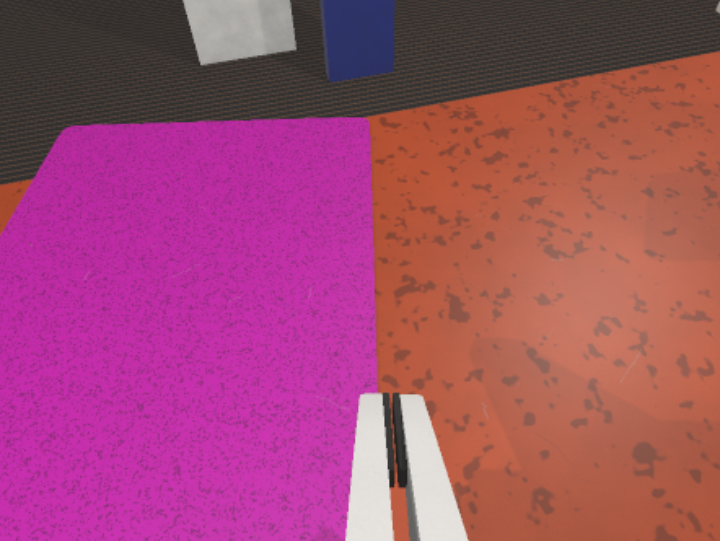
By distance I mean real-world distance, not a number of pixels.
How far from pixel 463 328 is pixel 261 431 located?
0.106 metres

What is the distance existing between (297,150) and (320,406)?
180mm

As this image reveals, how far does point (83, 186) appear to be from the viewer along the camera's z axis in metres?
0.341

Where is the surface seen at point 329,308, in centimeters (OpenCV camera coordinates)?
(-1.5, 1.9, 27.8)

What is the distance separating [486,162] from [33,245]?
27.5cm

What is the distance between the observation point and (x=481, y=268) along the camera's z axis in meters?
0.293

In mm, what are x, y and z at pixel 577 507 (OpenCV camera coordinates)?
(84, 92, 219)

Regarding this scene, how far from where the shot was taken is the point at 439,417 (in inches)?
9.55

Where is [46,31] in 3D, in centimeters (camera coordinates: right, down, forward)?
(-117.7, -89.6, 199.8)

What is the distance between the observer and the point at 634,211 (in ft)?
1.036

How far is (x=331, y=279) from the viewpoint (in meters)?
0.289

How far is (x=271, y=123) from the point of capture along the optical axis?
1.236 feet

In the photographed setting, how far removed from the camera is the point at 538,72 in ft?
5.640

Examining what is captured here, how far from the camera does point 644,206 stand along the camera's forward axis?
318 mm

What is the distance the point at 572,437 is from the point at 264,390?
13.5cm

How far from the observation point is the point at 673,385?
0.248 m
